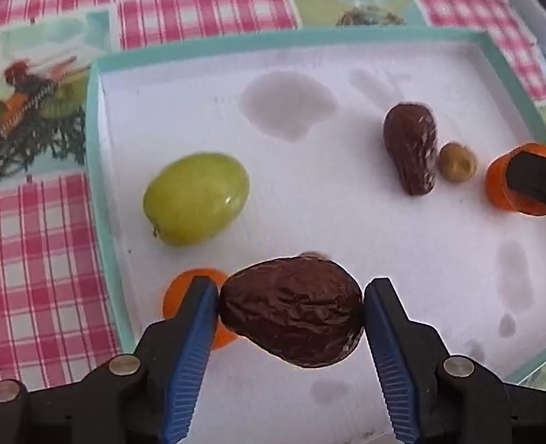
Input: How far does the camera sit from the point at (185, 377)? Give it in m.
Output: roughly 0.080 meters
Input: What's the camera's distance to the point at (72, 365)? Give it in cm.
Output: roughly 16.6 centimeters
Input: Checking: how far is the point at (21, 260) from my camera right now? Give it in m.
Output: roughly 0.175 meters
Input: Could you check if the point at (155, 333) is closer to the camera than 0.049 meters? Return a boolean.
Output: false
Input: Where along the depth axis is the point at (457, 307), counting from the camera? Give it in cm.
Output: roughly 20.9 centimeters
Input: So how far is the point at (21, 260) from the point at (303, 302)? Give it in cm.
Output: roughly 14.6 centimeters
